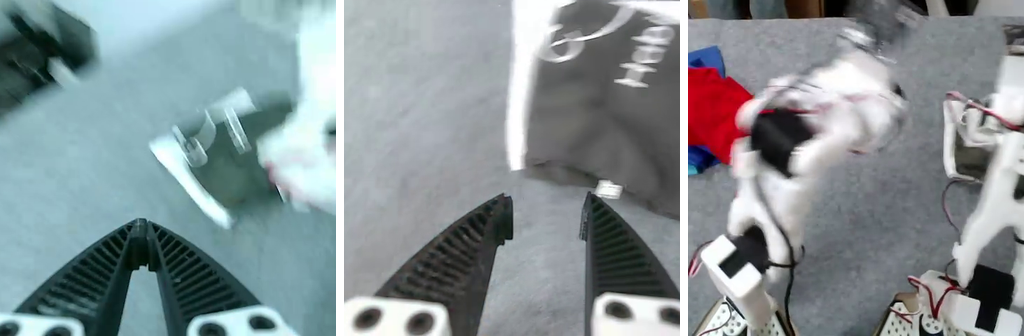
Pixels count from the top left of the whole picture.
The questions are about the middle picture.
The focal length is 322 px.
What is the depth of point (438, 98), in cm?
27.7
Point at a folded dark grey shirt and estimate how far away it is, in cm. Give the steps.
Location: (641, 116)
Endpoints: (618, 184), (666, 18)
Size in pixels = √((666 − 618)² + (184 − 18)²) = 173 px
Real size ≈ 13.6 cm
Distance from the camera = focal length × real size / size in pixels = 322 × 13.6 / 173 = 25.3 cm
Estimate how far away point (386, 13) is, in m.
0.272
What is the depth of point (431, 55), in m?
0.275
